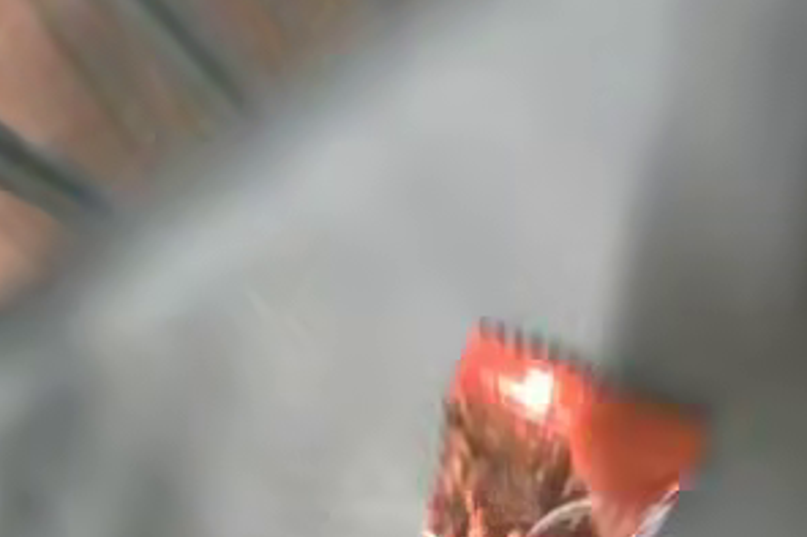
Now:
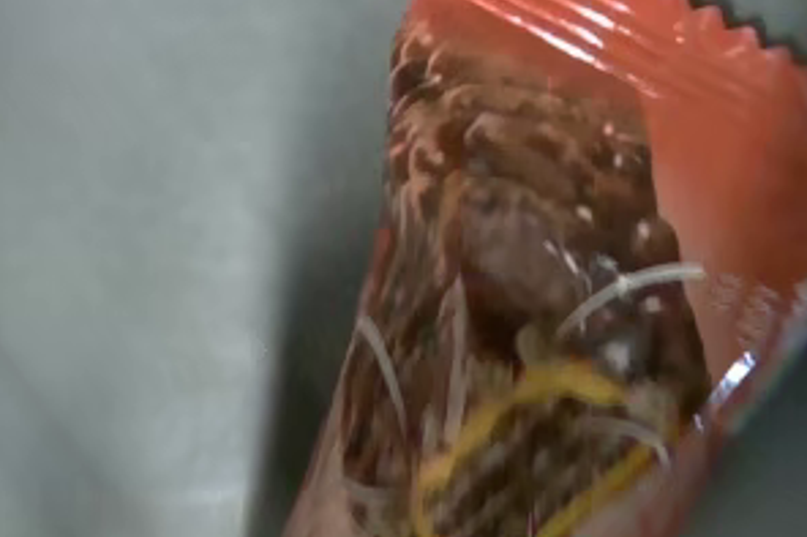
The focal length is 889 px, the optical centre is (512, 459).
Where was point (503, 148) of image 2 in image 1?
[499, 445]
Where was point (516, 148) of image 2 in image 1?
[505, 444]
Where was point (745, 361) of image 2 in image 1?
out of view
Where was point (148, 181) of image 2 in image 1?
[313, 468]
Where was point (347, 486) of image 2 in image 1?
out of view
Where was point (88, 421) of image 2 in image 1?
out of view
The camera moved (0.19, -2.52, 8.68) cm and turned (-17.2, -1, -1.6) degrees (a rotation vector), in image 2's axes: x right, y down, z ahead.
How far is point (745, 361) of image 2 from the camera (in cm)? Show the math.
In image 1: out of view, so can't triangulate
Estimated depth: about 9.2 cm
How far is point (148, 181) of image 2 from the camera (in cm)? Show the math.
In image 1: (313, 468)
Lens distortion: small
Without the rotation = (313, 468) rotated by (17.2, 1, 1.6) degrees = (325, 188)
Disparity in x = 325 - 148 = 177 px
Pixels from centre = 325 - 512 = -187 px
Depth = (focal length * move right - pixels from centre * move ahead) / disparity = (889 * 0.19 - (-187) * 8.68) / 177 = (168.91 - (-1623.16)) / 177 = 1792.07 / 177 = 10.1 cm
